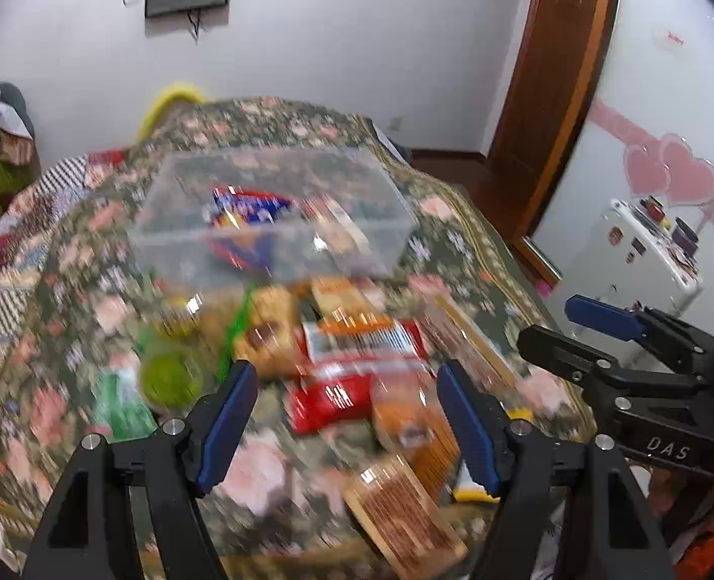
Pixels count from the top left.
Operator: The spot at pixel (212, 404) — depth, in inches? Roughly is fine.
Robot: 3 in.
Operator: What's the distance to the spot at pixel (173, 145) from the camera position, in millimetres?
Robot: It's 512 mm away.
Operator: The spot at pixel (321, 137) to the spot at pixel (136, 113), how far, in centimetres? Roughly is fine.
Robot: Straight line: 121 cm.
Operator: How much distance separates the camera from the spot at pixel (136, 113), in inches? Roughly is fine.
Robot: It's roughly 42 in from the lens.
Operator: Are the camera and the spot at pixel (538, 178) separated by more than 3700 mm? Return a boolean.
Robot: False
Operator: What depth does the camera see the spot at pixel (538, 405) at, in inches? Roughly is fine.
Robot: Depth: 10 in.
